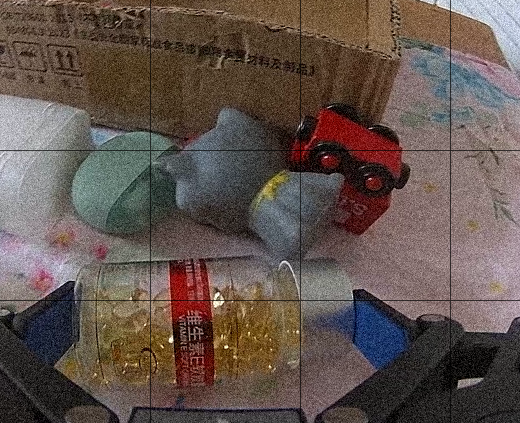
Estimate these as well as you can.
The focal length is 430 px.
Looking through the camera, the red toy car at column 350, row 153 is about 7 inches away.
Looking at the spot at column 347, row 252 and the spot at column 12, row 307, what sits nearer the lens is the spot at column 12, row 307.
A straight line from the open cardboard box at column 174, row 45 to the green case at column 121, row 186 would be 3 inches long.
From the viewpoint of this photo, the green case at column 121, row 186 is 7 inches away.
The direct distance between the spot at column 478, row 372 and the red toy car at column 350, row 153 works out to 4 inches.
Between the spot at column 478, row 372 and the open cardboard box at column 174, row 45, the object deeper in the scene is the open cardboard box at column 174, row 45.
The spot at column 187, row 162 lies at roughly 7 inches from the camera.
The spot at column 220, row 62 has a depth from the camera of 7 inches.
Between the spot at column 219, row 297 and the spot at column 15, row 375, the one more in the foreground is the spot at column 15, row 375.
